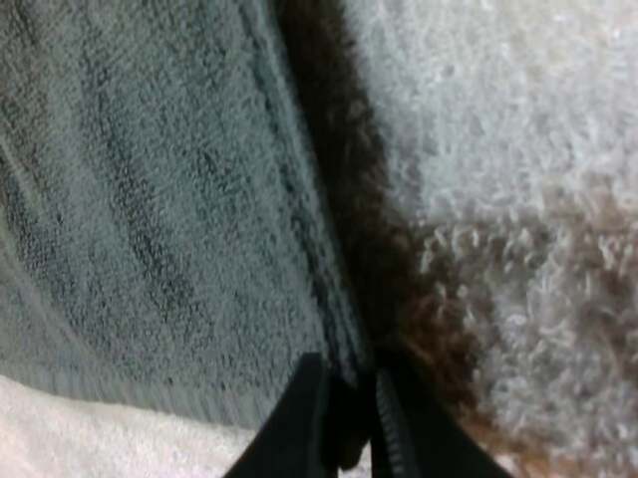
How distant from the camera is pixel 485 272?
101 millimetres

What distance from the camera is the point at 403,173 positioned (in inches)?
4.18

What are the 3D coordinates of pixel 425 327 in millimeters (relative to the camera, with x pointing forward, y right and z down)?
(112, 18, 15)

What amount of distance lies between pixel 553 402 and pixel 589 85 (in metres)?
0.050

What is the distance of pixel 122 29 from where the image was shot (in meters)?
0.135

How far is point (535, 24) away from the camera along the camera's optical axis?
3.32 inches

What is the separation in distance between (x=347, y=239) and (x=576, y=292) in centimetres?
4.4

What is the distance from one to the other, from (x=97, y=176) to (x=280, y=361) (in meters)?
0.073

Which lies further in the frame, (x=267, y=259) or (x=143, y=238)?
(x=143, y=238)

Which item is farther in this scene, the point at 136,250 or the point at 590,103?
the point at 136,250

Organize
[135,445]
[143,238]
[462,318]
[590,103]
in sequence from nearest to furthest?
[590,103] → [462,318] → [143,238] → [135,445]

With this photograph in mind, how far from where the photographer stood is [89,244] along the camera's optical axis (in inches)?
7.06

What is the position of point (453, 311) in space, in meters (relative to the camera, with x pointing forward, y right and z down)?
(0.108, 0.022, 0.011)

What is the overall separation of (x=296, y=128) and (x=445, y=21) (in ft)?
0.110

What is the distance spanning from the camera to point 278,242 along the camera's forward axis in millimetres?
123

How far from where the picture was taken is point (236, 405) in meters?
0.157

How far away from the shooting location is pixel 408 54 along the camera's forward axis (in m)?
0.098

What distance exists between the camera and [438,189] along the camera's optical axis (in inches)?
4.04

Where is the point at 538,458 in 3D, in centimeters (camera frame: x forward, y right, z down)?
(10.5, 3.7, 3.6)

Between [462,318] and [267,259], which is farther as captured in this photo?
[267,259]

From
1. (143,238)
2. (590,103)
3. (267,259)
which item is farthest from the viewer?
(143,238)

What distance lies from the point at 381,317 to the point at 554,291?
0.035m
